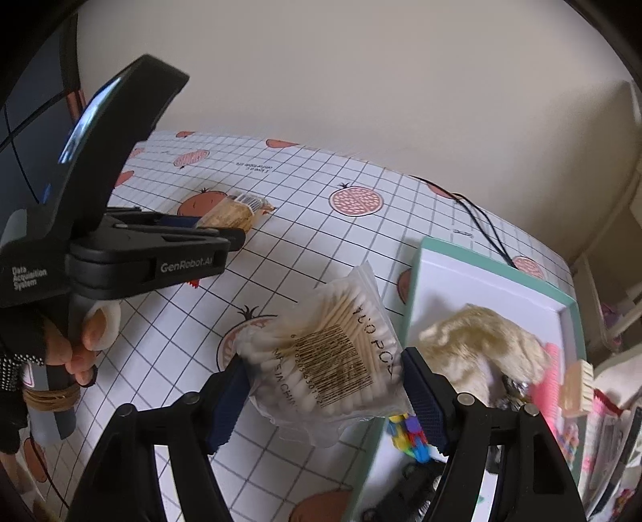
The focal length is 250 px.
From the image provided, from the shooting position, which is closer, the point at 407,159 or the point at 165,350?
the point at 165,350

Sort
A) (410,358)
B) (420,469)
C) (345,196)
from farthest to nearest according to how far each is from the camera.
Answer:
1. (345,196)
2. (420,469)
3. (410,358)

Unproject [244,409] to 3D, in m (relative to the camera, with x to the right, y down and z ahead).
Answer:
(-0.058, 0.090, 0.154)

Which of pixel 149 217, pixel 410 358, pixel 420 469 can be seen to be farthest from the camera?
pixel 149 217

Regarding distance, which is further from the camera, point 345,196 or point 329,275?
point 345,196

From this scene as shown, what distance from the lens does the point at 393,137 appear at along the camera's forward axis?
1.208 ft

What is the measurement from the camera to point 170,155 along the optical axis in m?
0.378

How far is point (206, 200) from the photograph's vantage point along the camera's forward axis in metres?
0.287

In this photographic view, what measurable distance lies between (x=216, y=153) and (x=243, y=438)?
432 millimetres

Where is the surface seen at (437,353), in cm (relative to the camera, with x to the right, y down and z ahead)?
(7.9, 4.9, 15.8)

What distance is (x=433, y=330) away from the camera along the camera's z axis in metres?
0.174

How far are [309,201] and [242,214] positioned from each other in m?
0.123

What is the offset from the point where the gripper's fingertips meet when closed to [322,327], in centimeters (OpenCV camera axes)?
(-0.2, -1.7, -2.1)

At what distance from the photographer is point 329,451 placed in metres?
0.141

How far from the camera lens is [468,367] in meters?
0.126

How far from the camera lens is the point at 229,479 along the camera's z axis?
0.122 m

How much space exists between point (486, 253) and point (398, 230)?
0.394 ft

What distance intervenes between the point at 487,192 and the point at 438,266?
25.9cm

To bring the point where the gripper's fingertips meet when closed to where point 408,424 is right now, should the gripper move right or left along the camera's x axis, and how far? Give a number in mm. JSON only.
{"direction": "right", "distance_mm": 48}

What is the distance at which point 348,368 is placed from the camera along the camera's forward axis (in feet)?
0.316

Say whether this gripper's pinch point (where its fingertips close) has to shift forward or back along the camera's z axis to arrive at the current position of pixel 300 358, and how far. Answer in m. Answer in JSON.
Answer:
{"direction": "back", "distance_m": 0.032}

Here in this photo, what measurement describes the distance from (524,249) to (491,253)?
85 mm

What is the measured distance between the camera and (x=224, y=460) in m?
0.130

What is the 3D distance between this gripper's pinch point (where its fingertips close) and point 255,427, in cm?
8.4

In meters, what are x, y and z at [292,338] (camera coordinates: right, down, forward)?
(-0.014, 0.024, 0.104)

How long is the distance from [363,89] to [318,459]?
1.604 ft
